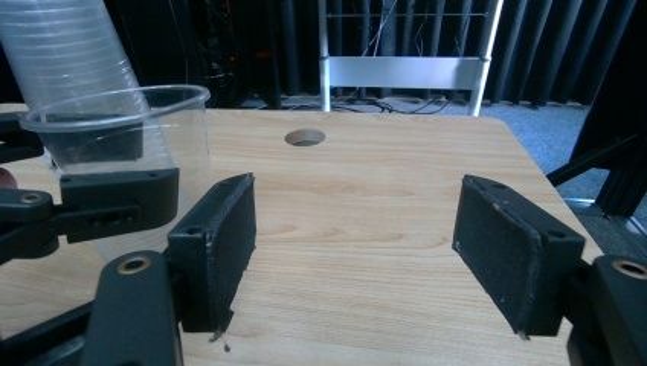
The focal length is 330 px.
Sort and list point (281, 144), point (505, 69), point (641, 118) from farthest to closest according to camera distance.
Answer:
1. point (505, 69)
2. point (641, 118)
3. point (281, 144)

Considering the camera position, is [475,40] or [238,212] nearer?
[238,212]

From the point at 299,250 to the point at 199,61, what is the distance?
1552 millimetres

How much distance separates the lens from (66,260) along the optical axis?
0.811 feet

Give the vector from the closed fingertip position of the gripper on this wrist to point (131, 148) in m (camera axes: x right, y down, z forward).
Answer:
(-0.089, -0.021, 0.027)

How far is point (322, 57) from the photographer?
1618 millimetres

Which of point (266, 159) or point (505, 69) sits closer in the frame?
point (266, 159)

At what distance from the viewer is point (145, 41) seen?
1.390m

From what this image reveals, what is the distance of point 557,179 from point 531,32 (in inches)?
42.42

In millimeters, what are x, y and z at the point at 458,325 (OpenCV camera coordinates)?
(79, 84, 192)

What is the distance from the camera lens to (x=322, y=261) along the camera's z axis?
23.8cm

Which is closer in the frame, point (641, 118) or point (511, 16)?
point (641, 118)

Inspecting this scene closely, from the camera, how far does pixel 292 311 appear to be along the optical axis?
0.671ft

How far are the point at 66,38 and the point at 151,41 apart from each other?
1461mm

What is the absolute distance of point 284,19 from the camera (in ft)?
6.654

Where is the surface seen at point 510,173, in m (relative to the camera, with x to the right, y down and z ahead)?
(0.186, -0.009, 0.328)

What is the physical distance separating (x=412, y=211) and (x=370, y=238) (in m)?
0.052

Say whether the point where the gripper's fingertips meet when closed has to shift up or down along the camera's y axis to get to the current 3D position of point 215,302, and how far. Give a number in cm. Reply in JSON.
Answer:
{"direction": "down", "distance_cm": 2.0}

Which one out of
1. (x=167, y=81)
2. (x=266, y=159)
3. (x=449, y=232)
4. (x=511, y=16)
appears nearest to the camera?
(x=449, y=232)

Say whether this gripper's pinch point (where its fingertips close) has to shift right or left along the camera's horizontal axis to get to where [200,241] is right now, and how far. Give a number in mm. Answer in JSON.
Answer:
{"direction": "left", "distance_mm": 34}

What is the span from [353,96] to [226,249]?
2.173 metres

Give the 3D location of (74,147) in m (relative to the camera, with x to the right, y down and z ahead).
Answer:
(-0.104, -0.015, 0.137)

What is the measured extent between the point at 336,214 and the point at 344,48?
76.14 inches

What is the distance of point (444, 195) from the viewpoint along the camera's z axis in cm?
29.9

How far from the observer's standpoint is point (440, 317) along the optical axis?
197 mm

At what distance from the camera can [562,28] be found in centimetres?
174.2

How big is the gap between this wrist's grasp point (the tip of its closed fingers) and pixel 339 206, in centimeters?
18.0
